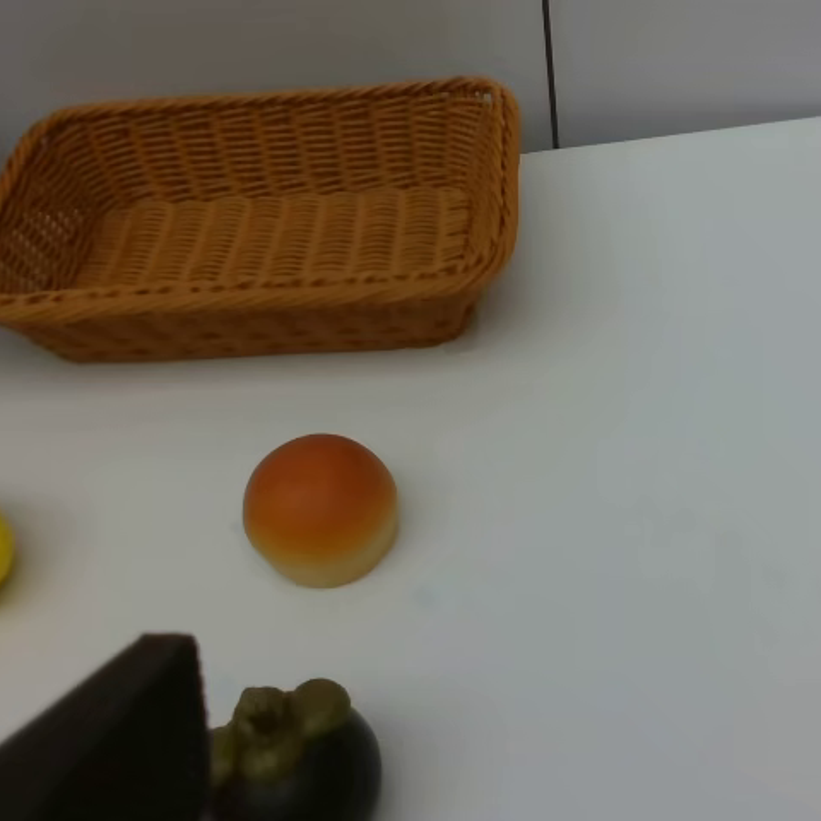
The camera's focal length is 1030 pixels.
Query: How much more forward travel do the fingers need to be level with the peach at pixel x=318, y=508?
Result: 282 millimetres
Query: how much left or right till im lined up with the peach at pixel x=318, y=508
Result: 84 millimetres to the left
